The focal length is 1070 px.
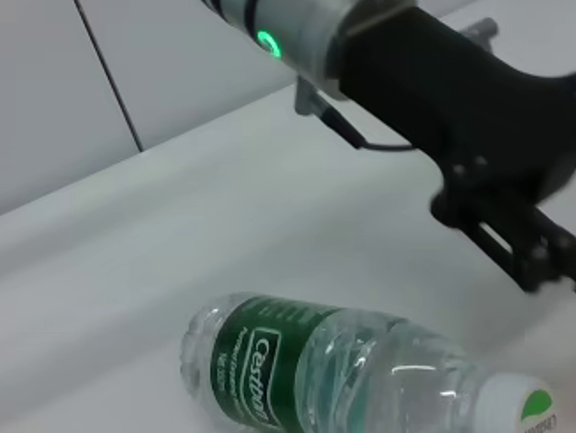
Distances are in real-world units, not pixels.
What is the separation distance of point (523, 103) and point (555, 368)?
0.135 m

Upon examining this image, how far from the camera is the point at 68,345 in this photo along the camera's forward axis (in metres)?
0.653

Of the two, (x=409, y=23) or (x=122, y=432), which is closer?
(x=409, y=23)

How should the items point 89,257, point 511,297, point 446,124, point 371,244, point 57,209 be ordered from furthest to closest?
point 57,209, point 89,257, point 371,244, point 511,297, point 446,124

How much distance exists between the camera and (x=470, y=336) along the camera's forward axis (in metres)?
0.511

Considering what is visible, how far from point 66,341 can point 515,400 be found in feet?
1.148

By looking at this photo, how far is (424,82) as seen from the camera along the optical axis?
0.402 metres

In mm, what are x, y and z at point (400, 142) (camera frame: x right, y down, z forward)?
(81, -54, 771)

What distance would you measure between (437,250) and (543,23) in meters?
0.376

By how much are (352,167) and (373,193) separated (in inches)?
2.32

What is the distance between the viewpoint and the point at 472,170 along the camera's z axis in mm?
379

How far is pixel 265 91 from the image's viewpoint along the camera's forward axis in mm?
992

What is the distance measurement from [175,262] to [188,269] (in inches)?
0.73

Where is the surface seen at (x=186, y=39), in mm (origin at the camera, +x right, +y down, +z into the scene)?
(-91, -158, 950)

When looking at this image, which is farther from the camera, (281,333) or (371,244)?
(371,244)

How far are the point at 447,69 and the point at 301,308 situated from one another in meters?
0.127

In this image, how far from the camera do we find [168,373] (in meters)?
0.580

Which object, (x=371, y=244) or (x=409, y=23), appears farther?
(x=371, y=244)

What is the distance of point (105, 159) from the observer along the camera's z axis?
956 millimetres

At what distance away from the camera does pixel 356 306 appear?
575 mm

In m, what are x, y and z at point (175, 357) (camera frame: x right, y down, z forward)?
(-0.061, 0.077, 0.593)

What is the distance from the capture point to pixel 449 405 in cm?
40.1

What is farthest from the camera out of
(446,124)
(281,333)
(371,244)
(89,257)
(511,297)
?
(89,257)
